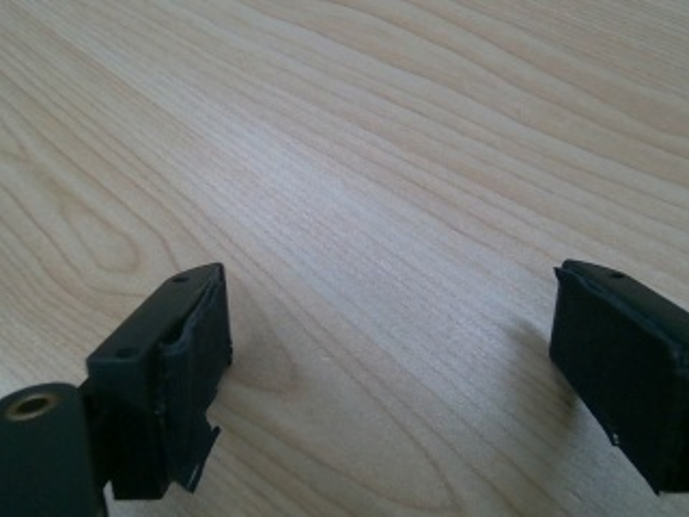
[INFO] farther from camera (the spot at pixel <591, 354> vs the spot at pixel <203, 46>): the spot at pixel <203, 46>
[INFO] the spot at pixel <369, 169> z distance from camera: 13.0 centimeters
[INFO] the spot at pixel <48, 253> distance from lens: 11.8 centimeters
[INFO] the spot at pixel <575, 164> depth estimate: 13.1 centimeters
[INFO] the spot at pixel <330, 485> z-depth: 9.1 centimeters
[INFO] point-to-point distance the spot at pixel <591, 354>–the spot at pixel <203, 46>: 14.8 centimeters
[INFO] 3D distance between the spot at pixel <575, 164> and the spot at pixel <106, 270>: 12.8 centimeters
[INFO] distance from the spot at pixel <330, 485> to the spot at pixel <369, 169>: 8.0 centimeters
